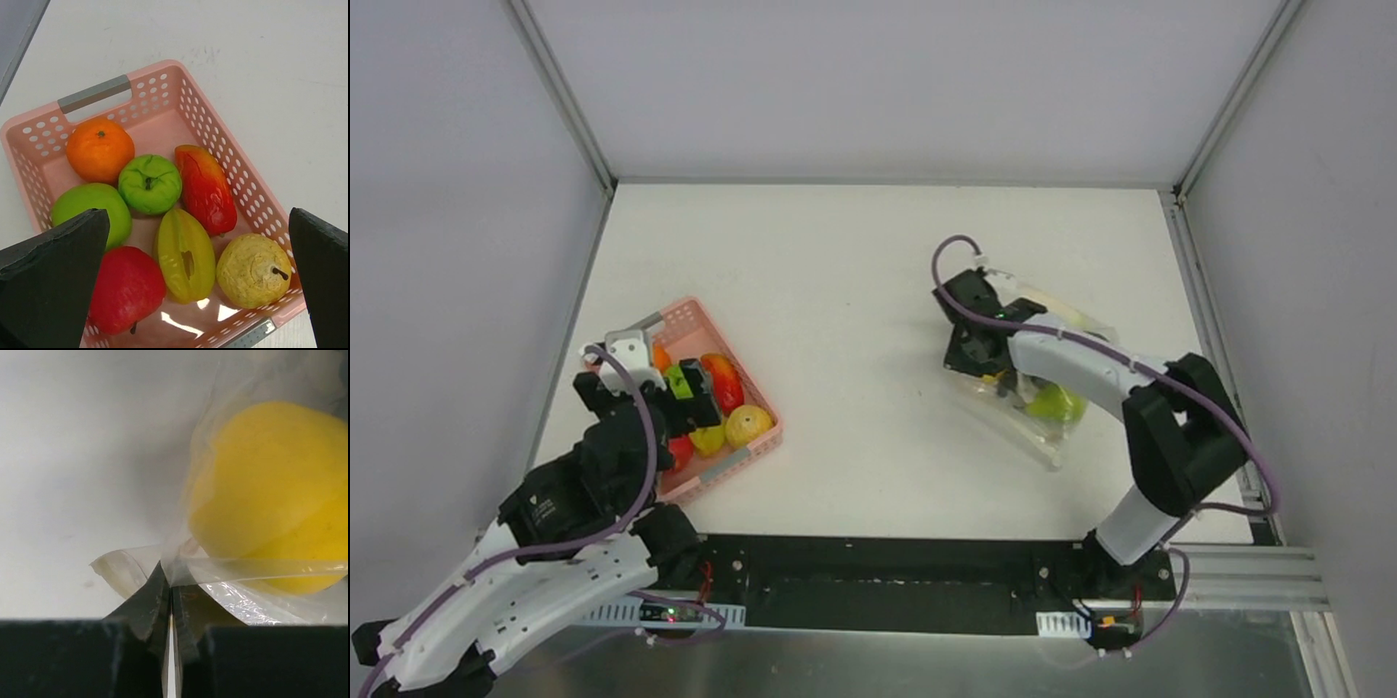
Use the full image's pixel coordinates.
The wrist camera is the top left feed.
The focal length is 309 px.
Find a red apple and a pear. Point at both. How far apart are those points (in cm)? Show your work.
Red apple: pixel (128, 286), depth ≈ 27.1 cm
Pear: pixel (253, 270), depth ≈ 27.3 cm
Offset in the image plane ≈ 11.1 cm
Depth offset = 27.3 - 27.1 = 0.2 cm
Distance = √(offset in the image plane² + depth offset²) = √(11.1² + 0.2²) = 11.1 cm
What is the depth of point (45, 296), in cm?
8.9
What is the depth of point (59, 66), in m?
0.48
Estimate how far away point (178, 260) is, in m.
0.30
